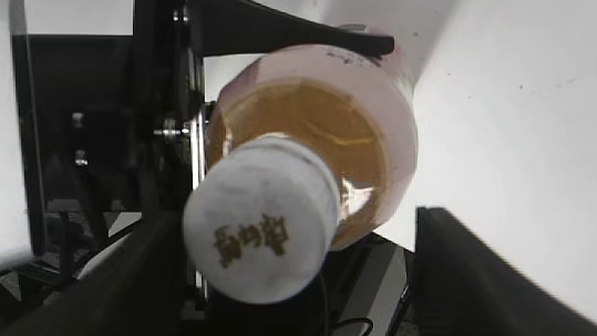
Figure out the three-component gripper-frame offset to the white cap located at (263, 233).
Left 0.7 cm, up 1.4 cm and back 1.4 cm.
